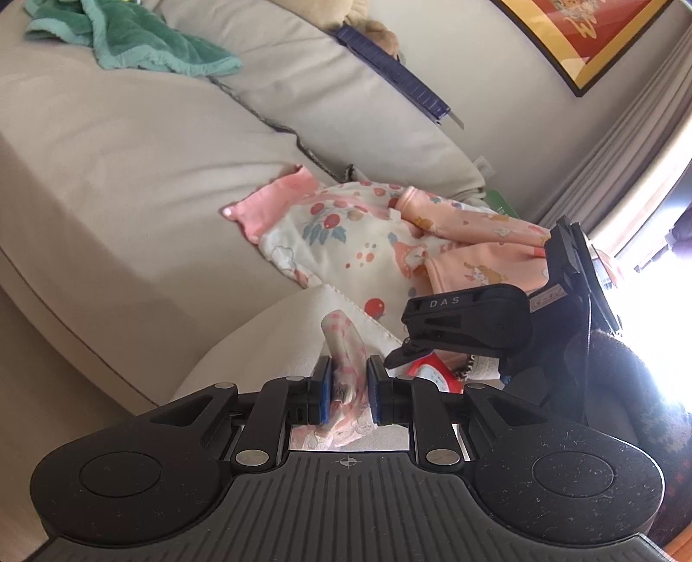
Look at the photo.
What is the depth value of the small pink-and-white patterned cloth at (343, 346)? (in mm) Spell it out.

One hundred thirty-five millimetres.

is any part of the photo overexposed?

yes, the area on the right side is blown out to bright white.

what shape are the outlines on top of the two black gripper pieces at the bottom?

they're rounded, like circles or ovals.

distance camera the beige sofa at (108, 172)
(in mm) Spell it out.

Two hundred seventy-seven millimetres.

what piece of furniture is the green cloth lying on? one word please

sofa

